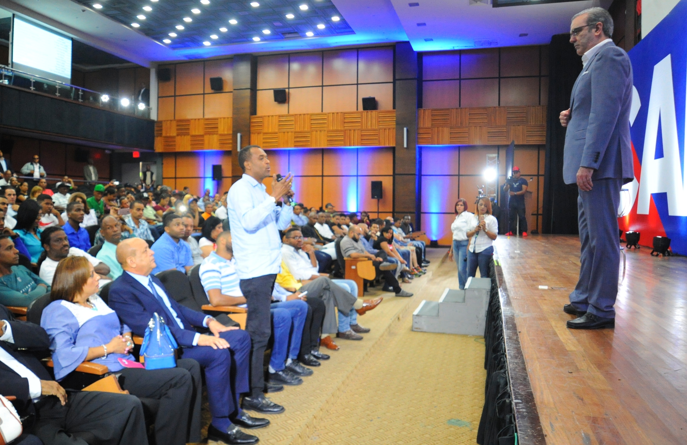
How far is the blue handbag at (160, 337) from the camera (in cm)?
213.3
